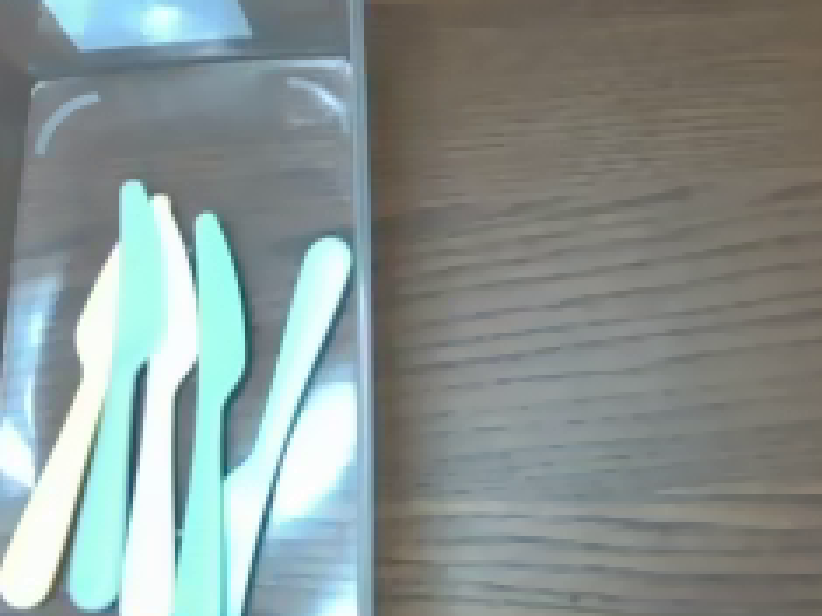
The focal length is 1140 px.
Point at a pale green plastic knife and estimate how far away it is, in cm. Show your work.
Pixel: (99, 540)
Edge pixels: (92, 611), (150, 212)
Size in pixels = √((150 − 92)² + (611 − 212)²) = 403 px
True size ≈ 16.3 cm
Depth = focal length × true size ÷ size in pixels = 1140 × 16.3 ÷ 403 = 46.1 cm
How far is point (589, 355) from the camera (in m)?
0.450
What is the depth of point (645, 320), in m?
0.452
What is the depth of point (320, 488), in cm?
45.1
